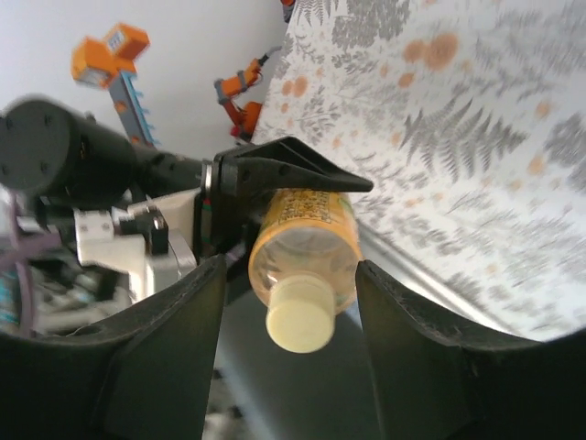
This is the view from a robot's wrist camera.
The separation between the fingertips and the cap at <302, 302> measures 1.7 centimetres.
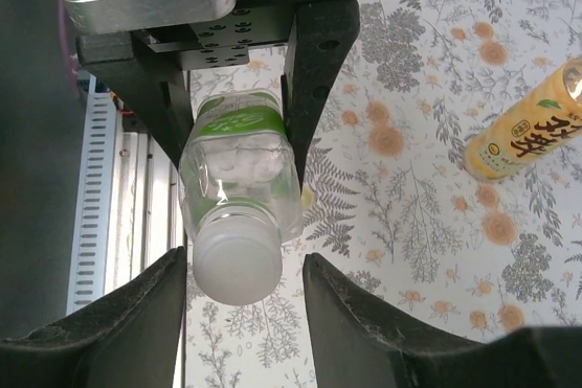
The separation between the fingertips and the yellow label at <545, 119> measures 38.6 centimetres.
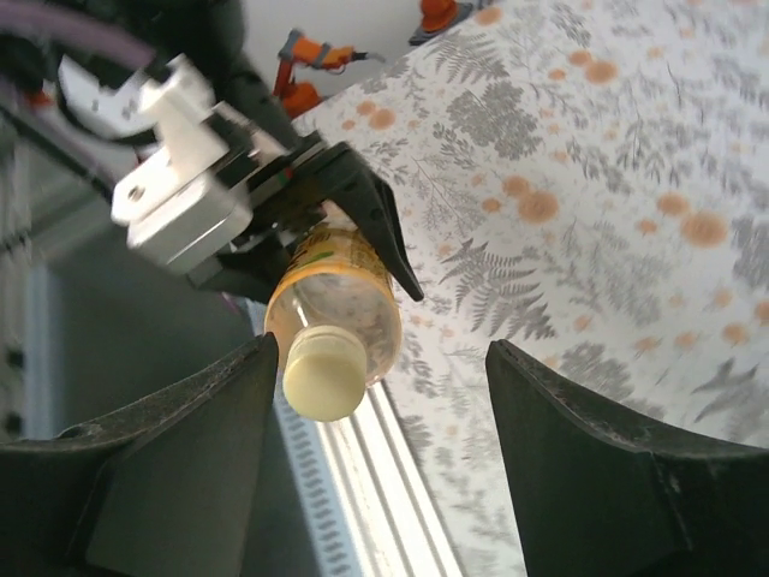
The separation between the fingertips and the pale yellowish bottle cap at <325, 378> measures 2.9 centimetres.
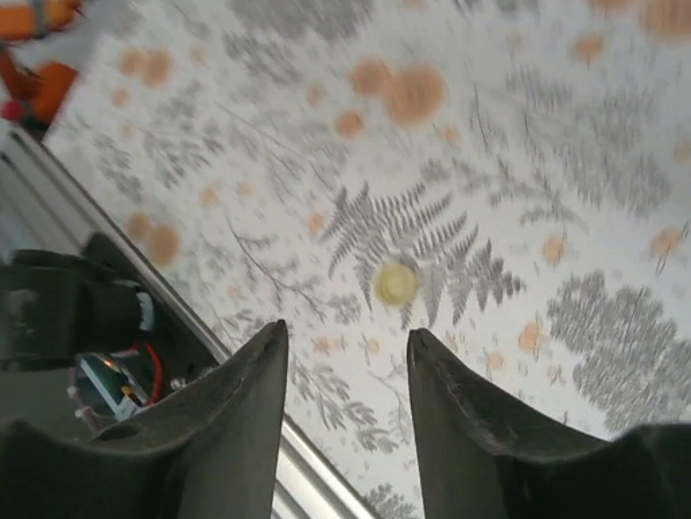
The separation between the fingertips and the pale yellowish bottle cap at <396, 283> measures 23.8 centimetres.
